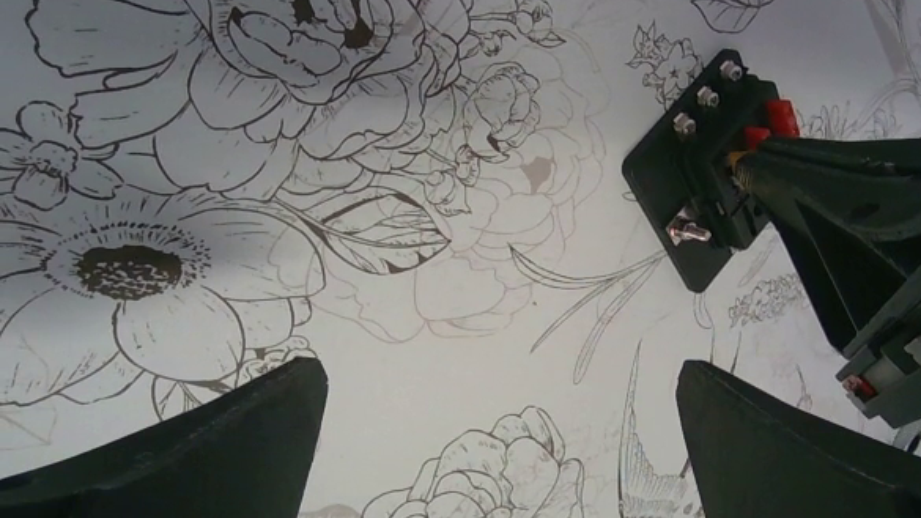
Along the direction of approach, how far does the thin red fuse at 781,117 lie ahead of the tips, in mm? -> 130 mm.
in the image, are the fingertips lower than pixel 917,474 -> No.
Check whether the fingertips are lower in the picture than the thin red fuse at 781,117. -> Yes.
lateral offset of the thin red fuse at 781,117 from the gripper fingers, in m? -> Right: 0.117 m.
